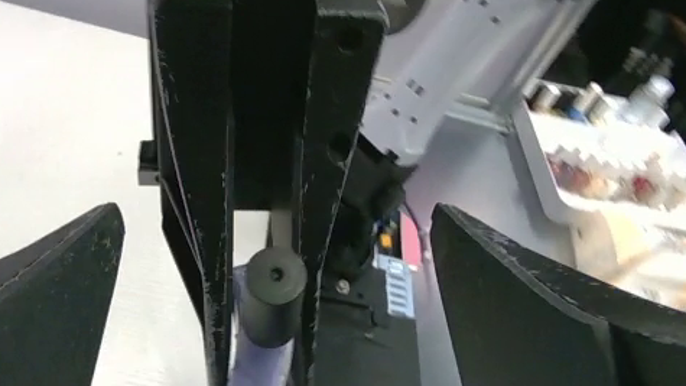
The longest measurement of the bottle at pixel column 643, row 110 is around 75 mm.
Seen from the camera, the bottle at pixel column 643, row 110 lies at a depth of 850 mm.
